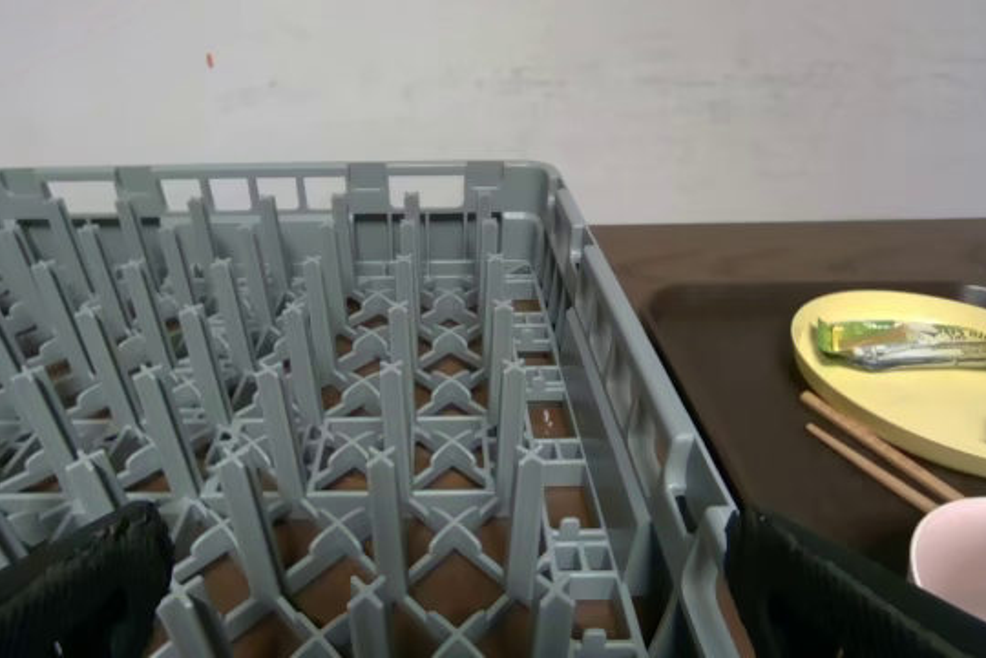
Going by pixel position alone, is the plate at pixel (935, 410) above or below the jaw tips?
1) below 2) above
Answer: 2) above
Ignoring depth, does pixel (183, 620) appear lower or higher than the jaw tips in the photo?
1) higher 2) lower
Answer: 2) lower
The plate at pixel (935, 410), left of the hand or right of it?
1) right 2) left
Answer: 1) right
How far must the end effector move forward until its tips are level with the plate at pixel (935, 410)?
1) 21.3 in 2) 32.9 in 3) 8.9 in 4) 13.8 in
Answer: 3) 8.9 in
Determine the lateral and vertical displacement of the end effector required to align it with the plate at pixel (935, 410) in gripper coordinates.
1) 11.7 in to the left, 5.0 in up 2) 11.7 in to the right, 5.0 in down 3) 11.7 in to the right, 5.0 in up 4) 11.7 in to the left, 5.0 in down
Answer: 2) 11.7 in to the right, 5.0 in down
